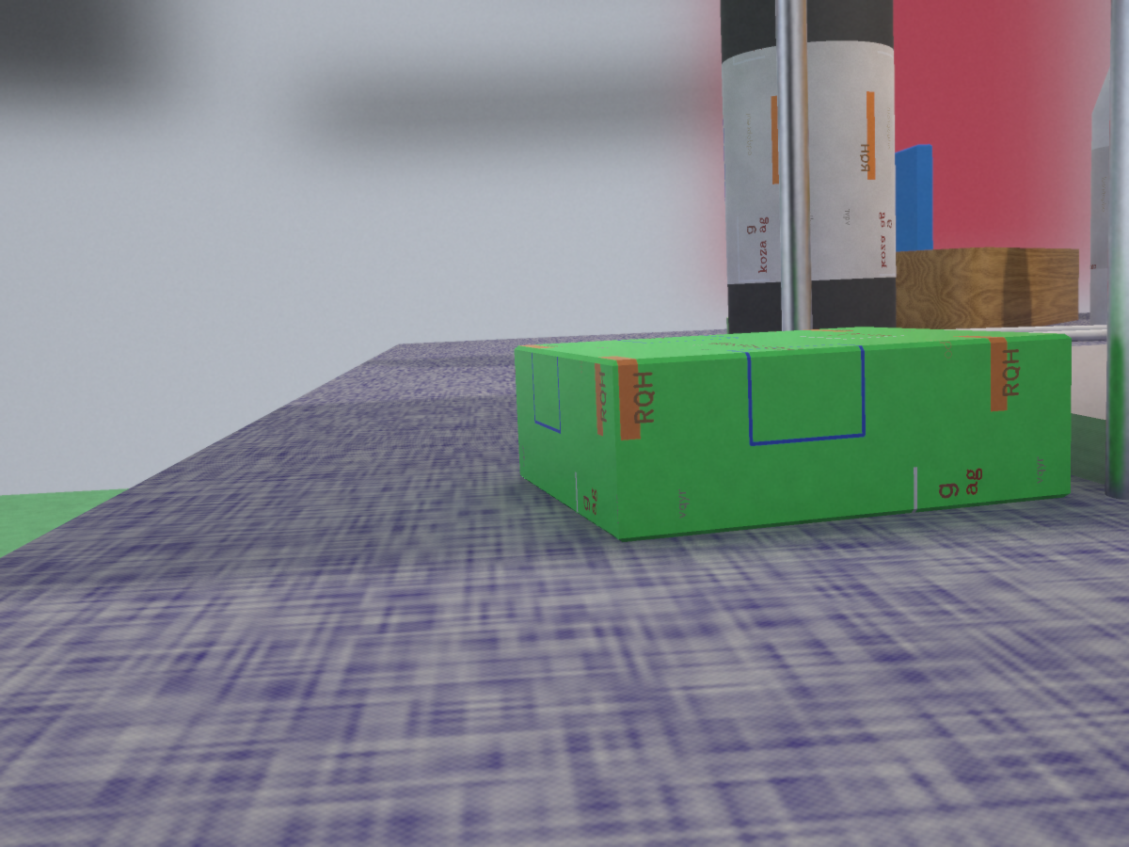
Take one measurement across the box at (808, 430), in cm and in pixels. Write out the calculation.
Physical span: about 10.4 cm
Endpoints: (518, 446), (1070, 416)
Span in the image = sqrt((1070 - 518)^2 + (446 - 416)^2) = 553 px
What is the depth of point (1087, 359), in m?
0.346
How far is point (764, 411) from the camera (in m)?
0.179
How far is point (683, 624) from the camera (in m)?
0.132
